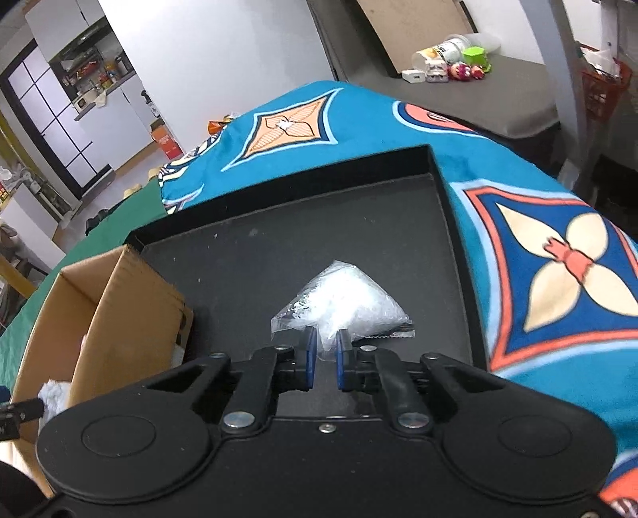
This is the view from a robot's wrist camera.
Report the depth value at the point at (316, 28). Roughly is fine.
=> 121cm
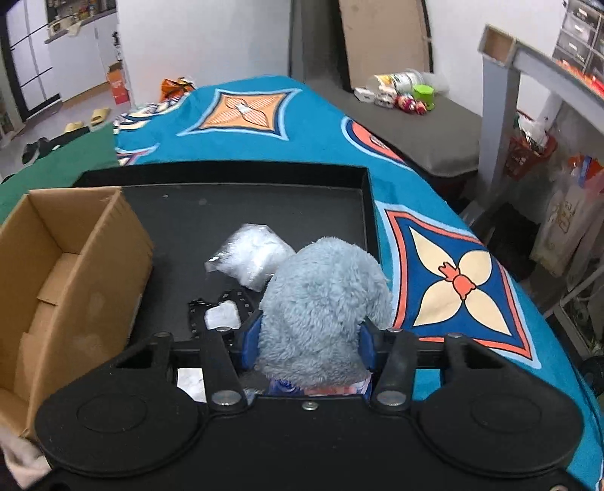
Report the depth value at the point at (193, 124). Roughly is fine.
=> 43cm
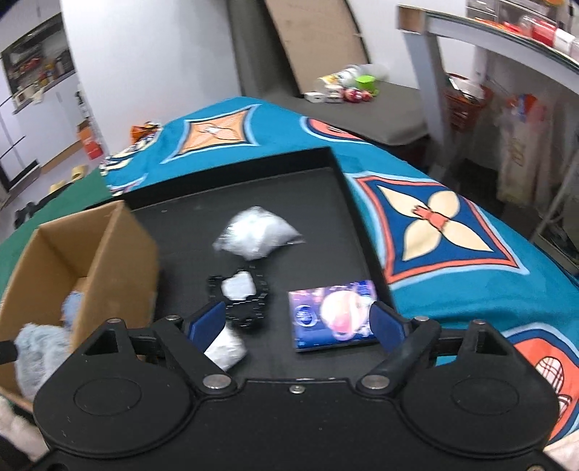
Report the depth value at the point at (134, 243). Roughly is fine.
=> 21cm
